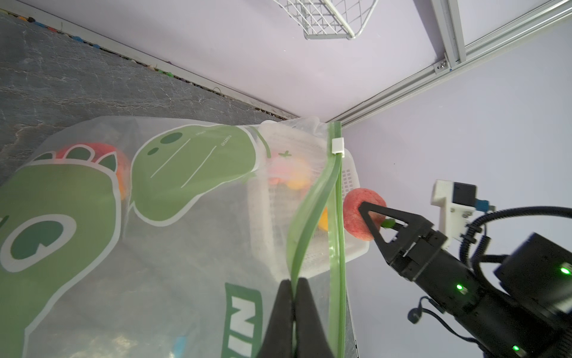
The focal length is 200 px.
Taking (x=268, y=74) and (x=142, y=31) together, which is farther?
(x=268, y=74)

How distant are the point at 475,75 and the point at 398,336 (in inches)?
25.51

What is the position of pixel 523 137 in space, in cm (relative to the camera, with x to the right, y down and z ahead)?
(49.1, -7.6, 41.7)

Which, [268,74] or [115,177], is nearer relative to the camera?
[115,177]

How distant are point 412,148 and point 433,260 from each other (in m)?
0.415

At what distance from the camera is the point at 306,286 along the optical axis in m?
0.087

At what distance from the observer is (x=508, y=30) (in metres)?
0.416

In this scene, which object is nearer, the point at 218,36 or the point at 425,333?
the point at 218,36

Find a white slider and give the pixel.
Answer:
[337, 145]

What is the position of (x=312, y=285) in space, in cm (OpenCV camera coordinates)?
(3.8, 16.5, 32.3)

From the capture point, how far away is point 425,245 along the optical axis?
22.1cm

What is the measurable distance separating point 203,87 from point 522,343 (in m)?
0.547

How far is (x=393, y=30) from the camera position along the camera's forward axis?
0.397 metres

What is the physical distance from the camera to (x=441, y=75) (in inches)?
19.70

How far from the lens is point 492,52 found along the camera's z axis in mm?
444

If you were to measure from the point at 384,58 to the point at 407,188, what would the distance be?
1.061ft

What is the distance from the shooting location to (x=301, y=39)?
389 mm

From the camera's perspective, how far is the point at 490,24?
411mm

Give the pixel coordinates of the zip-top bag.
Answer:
(186,248)
